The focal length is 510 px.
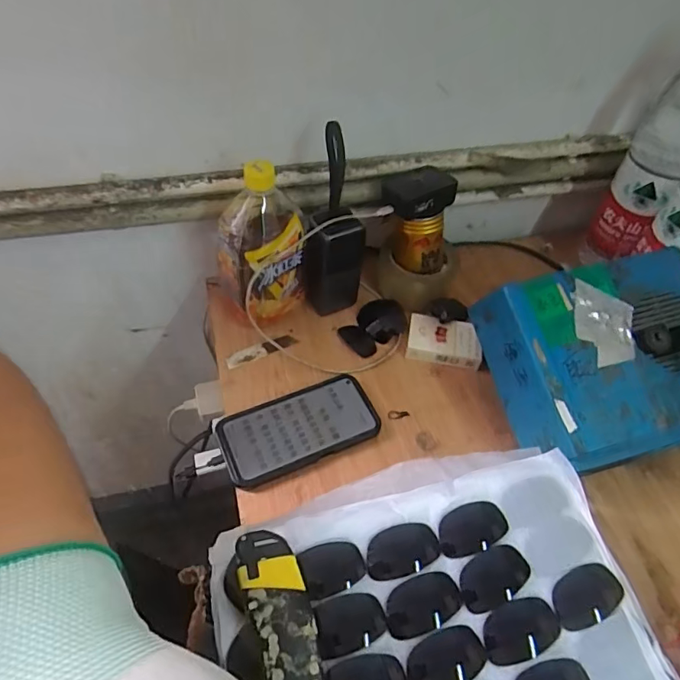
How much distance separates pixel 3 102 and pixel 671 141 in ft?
2.420

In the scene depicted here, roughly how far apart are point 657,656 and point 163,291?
0.643 metres

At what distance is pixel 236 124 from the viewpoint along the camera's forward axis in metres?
0.551

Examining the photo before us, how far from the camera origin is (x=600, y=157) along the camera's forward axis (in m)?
0.698

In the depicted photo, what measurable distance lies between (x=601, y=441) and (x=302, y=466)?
0.934 feet

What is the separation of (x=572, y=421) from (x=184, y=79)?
0.480 m

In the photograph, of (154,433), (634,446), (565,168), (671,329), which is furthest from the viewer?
(154,433)

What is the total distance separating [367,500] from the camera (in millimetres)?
394

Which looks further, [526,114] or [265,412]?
[526,114]

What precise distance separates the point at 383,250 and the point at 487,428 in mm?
312

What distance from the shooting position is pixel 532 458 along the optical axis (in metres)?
0.422

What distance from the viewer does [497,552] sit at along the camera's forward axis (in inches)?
14.65

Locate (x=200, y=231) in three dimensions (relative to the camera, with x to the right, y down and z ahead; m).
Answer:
(-0.171, -0.133, 0.619)

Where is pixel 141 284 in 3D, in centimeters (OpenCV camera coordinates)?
(-26.6, -7.4, 67.8)

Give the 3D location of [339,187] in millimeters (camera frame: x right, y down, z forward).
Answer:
(0, -177, 587)

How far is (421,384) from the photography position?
0.598 m

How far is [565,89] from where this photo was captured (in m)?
0.619

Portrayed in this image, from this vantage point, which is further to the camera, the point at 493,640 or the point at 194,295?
the point at 194,295

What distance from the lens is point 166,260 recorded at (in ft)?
2.143

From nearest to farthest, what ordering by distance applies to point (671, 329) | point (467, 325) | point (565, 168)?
1. point (671, 329)
2. point (467, 325)
3. point (565, 168)

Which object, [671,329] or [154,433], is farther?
[154,433]

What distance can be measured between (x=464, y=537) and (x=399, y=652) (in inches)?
4.17

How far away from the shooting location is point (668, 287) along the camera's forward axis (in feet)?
1.772
